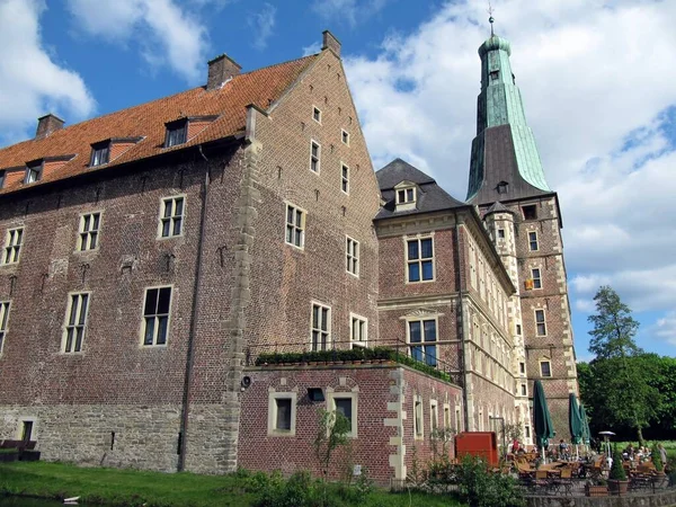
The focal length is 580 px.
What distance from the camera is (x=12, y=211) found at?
27469 millimetres

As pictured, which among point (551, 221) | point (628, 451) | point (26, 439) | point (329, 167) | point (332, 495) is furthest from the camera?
point (551, 221)

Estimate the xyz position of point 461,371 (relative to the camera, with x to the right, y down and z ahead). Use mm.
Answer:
(5485, 5234, 25719)

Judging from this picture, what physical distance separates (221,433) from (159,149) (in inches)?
472

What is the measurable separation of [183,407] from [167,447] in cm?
140

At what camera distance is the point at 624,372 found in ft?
162

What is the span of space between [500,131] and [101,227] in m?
46.6

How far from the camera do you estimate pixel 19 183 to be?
28234 millimetres

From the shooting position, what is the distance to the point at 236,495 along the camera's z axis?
50.8 feet

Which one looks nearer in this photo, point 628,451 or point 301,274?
point 301,274

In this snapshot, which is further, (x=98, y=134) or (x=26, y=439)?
(x=98, y=134)

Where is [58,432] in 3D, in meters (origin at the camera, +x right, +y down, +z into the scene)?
(-10.56, 6.74, 21.83)

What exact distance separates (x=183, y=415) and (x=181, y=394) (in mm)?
683

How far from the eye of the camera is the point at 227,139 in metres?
21.7

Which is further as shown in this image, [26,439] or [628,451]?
[628,451]

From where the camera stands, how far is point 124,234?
23297mm

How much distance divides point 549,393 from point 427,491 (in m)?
35.2

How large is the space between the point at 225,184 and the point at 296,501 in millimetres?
11942

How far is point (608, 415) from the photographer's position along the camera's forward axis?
5088 cm

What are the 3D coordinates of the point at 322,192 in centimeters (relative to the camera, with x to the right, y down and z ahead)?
(-69, -279, 2633)

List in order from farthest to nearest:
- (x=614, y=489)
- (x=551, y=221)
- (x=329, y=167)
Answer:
(x=551, y=221) → (x=329, y=167) → (x=614, y=489)

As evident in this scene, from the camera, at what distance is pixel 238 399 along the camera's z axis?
63.7 feet

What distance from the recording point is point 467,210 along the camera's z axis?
27.4m
